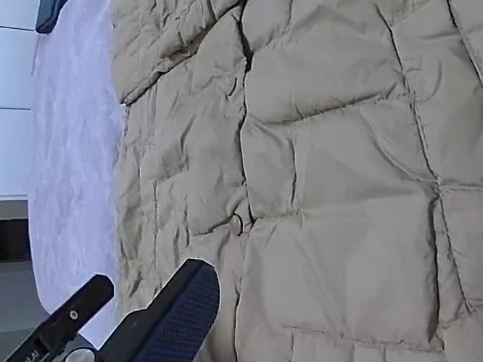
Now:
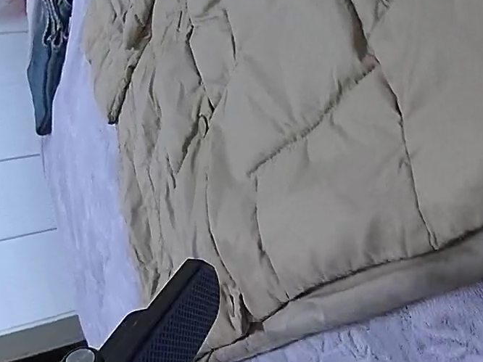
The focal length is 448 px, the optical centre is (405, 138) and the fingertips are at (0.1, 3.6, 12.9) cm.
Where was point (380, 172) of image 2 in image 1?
out of view
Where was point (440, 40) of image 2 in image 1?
out of view
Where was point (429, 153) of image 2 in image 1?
out of view
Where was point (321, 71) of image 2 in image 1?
[388, 316]
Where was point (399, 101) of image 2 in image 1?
out of view
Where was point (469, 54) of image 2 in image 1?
out of view
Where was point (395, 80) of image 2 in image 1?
out of view
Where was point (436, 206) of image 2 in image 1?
out of view
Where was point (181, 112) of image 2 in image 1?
[216, 197]
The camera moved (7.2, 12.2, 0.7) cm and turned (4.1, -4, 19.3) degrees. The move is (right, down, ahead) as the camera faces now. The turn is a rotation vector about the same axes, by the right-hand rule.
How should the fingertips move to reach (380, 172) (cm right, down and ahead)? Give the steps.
Match in image 1: out of view, so can't triangulate
Estimated depth ~ 15.4 cm
Right of the camera = (x - centre x) * depth / focal length = (380 - 405) * 15.4 / 448 = -0.9 cm
Down from the camera = (y - centre y) * depth / focal length = (172 - 138) * 15.4 / 448 = 1.2 cm
Offset = (right, down, depth) - fingertips = (-0.9, 1.2, 15.4) - (0.1, 3.6, 12.9) = (-1.0, -2.4, 2.5) cm
Would the fingertips close on that exact spot? no
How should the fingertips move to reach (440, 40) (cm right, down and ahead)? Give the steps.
Match in image 1: out of view, so can't triangulate
Estimated depth ~ 14.0 cm
Right of the camera = (x - centre x) * depth / focal length = (440 - 405) * 14.0 / 448 = 1.1 cm
Down from the camera = (y - centre y) * depth / focal length = (40 - 138) * 14.0 / 448 = -3.1 cm
Offset = (right, down, depth) - fingertips = (1.1, -3.1, 14.0) - (0.1, 3.6, 12.9) = (1.0, -6.7, 1.1) cm
Would the fingertips close on that exact spot? no
